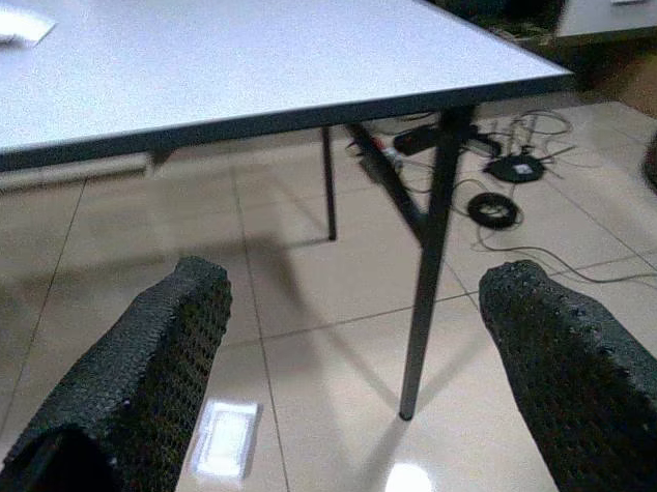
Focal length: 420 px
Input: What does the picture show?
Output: It shows a gripper's view of a pale-topped table on a glossy tiled floor, with cables and dark electronic-looking items lying behind it.
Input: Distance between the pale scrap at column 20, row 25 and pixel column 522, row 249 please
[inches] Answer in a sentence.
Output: A string stretched from the pale scrap at column 20, row 25 to pixel column 522, row 249 would measure 50.3 inches.
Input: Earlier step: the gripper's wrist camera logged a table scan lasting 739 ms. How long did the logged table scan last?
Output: The table scan lasted 739 ms.
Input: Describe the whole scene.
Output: A pale table with a dark edge and dark legs stands on a shiny tiled floor. Behind it, black cables, a coil and some dark devices lie on the floor. Two dark, textured gripper fingers reach in from the lower corners.
